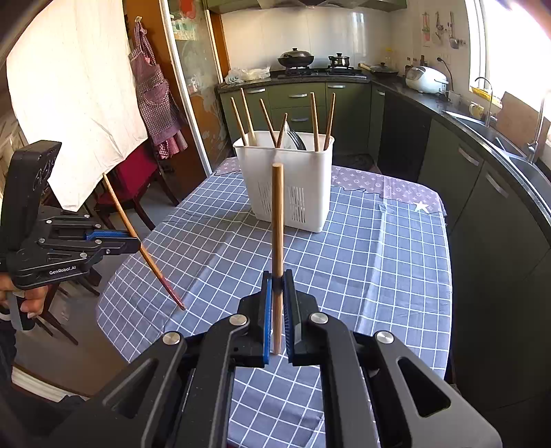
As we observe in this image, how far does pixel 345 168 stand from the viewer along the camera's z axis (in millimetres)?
499

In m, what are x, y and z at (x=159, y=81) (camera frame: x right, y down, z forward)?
(-0.672, -0.855, 0.890)

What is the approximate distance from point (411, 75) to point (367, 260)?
1.58m

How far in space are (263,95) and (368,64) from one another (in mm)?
1220

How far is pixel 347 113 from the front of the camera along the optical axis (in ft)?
5.09

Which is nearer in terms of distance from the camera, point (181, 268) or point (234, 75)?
point (181, 268)

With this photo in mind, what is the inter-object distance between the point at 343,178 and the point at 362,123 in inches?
59.98

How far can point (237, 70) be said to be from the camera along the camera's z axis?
4.941 feet

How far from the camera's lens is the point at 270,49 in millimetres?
1559

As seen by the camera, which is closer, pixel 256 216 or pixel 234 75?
pixel 256 216

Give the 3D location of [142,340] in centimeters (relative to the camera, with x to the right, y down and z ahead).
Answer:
(-20.8, 17.9, 25.4)

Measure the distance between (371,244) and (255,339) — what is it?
1.020ft

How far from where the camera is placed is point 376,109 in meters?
1.37

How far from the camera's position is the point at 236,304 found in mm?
291

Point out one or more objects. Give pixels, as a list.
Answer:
- pale wooden chopstick (277, 241)

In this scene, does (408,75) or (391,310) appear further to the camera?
(408,75)

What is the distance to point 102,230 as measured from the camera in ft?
0.55

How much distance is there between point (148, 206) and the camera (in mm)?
1773
